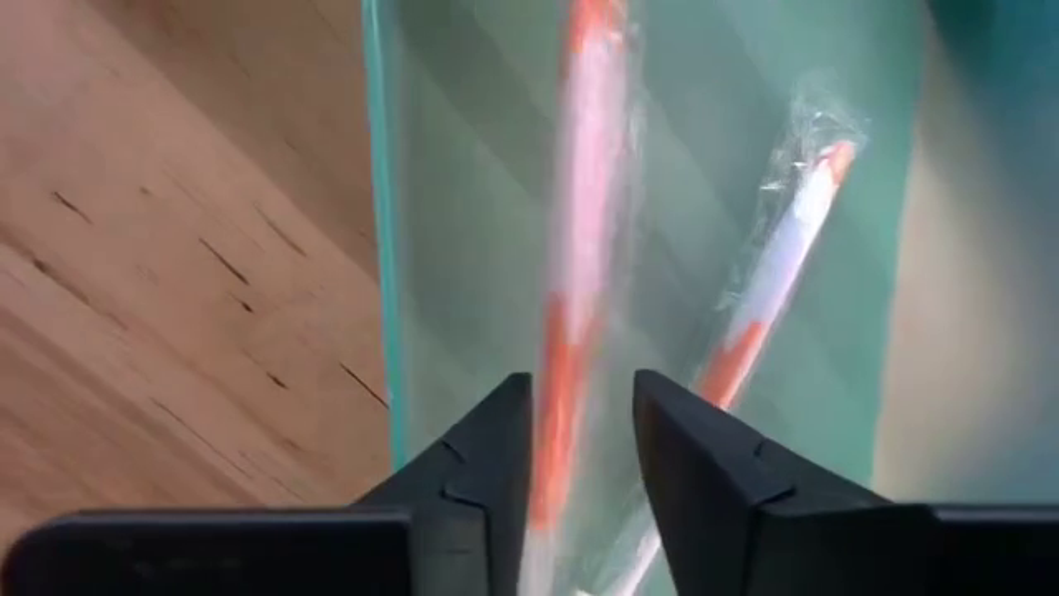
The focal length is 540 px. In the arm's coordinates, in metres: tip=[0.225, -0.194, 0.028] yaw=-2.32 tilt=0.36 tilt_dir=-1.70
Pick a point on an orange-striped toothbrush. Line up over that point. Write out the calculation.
Orange-striped toothbrush: pixel (579, 249)
Going straight down, the gripper lands at: (535, 343)
Gap right in the picture ≈ 0.012 m
Gap up in the picture ≈ 0.026 m
Picture right, in the arm's axes = (cos(yaw), sin(yaw)) = (cos(-2.32), sin(-2.32)) = (-0.681, -0.732)
Picture up, in the arm's axes = (-sin(yaw), cos(yaw)) = (0.732, -0.681)
Move = gap right · picture right + gap up · picture up = 0.012 · (-0.681, -0.732) + 0.026 · (0.732, -0.681) = (0.011, -0.026) m
Target = tip + move = (0.225, -0.194) + (0.011, -0.026) = (0.236, -0.220) m
Length of the move = √(0.011² + (-0.026)²) = 0.028 m
Already lined up (within 0.02 m)? 0.028 ≥ 0.02, so no
